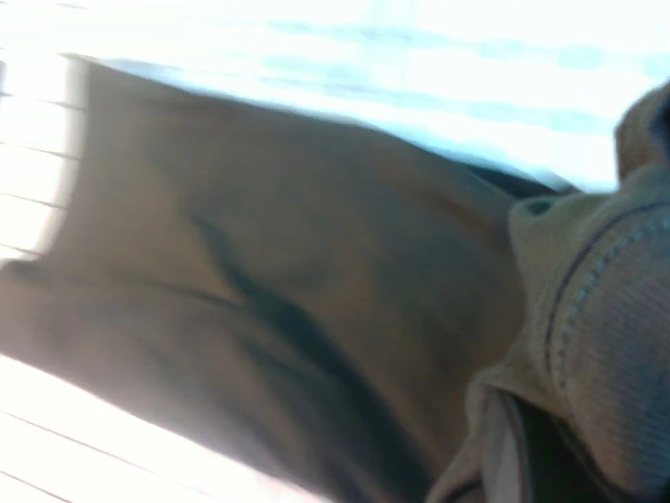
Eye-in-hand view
Question: Tell me if pixel (475, 121) is farther away than the ribbed cuff near (626, 293). True or false?
Answer: True.

Question: Range to pixel (145, 156) in millimeters?
Answer: 461mm.

Question: Does the gap between the lens and pixel (143, 171) exceed 290mm? True or false?
Answer: True.

Question: Who is nearer to the camera, pixel (199, 118) or pixel (526, 147)?
Answer: Pixel (526, 147).

Question: Give me the range from the camera to pixel (264, 97). (in millimeters)
Answer: 446mm.

Question: what depth is pixel (444, 197) at
(in millimeters)
Answer: 398mm.

